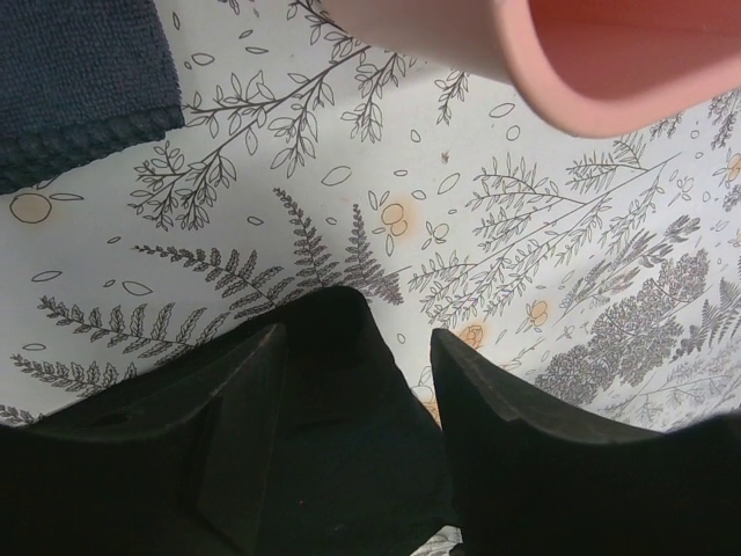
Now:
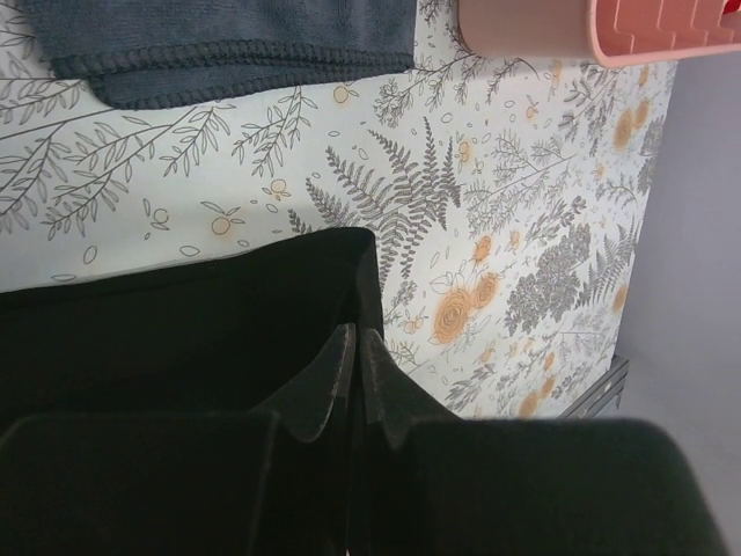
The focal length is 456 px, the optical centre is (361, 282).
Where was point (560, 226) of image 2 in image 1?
[641, 268]
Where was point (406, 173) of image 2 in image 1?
[258, 287]
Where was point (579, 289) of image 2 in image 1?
[681, 336]
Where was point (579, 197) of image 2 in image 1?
[685, 217]
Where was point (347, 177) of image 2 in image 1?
[114, 331]
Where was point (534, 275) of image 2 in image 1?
[584, 345]
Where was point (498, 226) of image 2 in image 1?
[497, 305]
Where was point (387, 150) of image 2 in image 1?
[196, 266]
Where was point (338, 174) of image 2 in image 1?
[89, 331]
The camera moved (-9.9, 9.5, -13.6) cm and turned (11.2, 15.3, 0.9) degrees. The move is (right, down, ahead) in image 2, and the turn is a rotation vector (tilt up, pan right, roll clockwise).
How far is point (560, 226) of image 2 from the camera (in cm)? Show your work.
In image 1: (641, 268)
Lens distortion: small
Without the rotation = (641, 268) rotated by (-11.2, -15.3, -0.9) degrees = (496, 352)
Disparity in y = 352 - 226 = 126 px
Pixels from centre = 352 - 282 = 70 px
Depth = (focal length × move down - pixels from centre × move ahead) / disparity = (456 × 9.5 - 70 × (-13.6)) / 126 = (4332 - (-952)) / 126 = 5284 / 126 = 41.9 cm
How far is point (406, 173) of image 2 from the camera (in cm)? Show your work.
In image 1: (258, 287)
Lens distortion: small
Without the rotation = (258, 287) rotated by (-11.2, -15.3, -0.9) degrees = (114, 386)
Disparity in x = 114 - 406 = -292 px
Pixels from centre = 114 - 361 = -247 px
Depth = (focal length × move right - pixels from centre × move ahead) / disparity = (456 × (-9.9) - (-247) × (-13.6)) / (-292) = (-4514.4 - 3359.2) / (-292) = -7873.6 / (-292) = 27.0 cm
